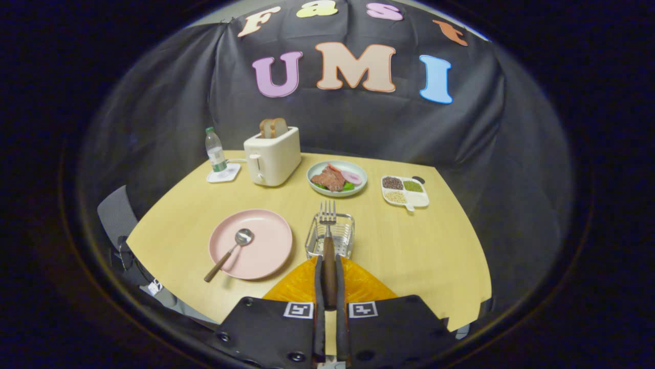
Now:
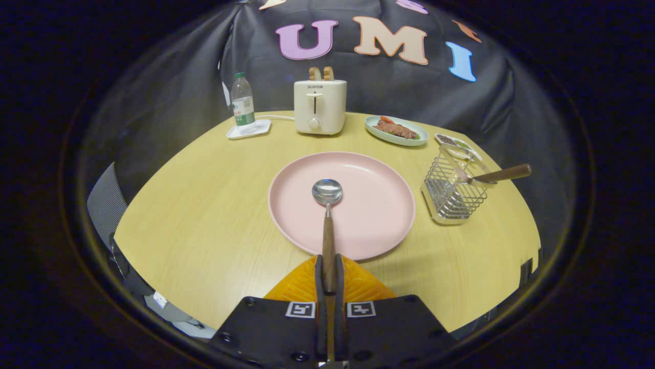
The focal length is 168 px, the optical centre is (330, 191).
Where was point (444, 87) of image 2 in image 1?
[413, 115]
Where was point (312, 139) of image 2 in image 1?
[261, 189]
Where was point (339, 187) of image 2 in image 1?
[250, 234]
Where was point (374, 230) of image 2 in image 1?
[260, 269]
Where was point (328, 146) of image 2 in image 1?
[270, 196]
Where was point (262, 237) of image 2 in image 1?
[208, 259]
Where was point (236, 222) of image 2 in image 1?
[198, 249]
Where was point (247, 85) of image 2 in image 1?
[216, 138]
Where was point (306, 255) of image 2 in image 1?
[223, 274]
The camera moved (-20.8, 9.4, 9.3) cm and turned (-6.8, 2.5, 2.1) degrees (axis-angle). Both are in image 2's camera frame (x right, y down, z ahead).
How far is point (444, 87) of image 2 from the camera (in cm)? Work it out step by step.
Same point in image 1: (413, 115)
Lens distortion: too large to triangulate
Depth by eye ≈ 49.5 cm
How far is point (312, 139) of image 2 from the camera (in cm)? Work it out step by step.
Same point in image 1: (261, 189)
Lens distortion: too large to triangulate
Depth by eye ≈ 41.1 cm
